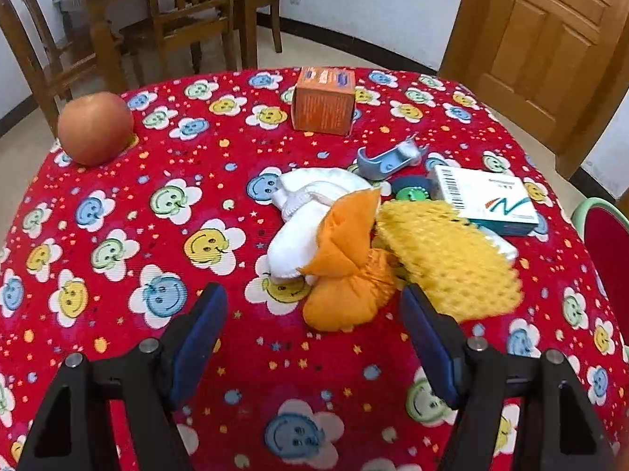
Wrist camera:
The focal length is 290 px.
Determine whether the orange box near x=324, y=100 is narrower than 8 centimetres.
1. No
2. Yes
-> 2
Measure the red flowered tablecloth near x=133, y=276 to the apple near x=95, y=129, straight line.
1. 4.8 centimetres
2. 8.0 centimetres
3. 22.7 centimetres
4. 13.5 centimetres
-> 4
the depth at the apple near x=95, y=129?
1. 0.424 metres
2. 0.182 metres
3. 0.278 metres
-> 2
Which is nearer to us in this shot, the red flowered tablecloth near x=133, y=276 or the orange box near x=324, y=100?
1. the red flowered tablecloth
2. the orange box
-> 1
